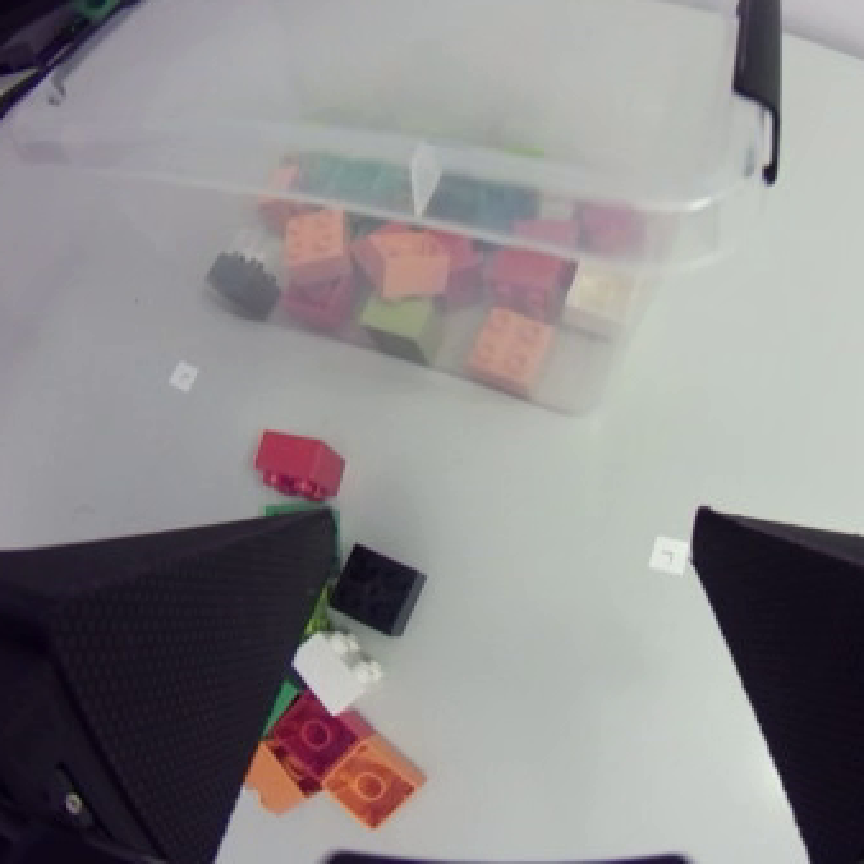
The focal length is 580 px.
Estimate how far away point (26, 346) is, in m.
0.33
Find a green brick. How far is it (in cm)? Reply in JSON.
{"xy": [400, 323], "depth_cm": 23.7}
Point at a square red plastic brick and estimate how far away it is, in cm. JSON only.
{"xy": [297, 463], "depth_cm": 24.3}
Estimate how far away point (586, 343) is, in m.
0.20
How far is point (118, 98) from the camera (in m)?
0.20
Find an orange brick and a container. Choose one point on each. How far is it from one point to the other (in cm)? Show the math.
Orange brick: at (512, 341), depth ≈ 21.5 cm
Container: at (366, 203), depth ≈ 12.8 cm
Gap in the image plane ≈ 4.3 cm
Depth gap = 21.5 − 12.8 = 8.7 cm
Total distance = √(gap in the image plane² + depth gap²) = √(4.3² + 8.7²) = 9.7 cm
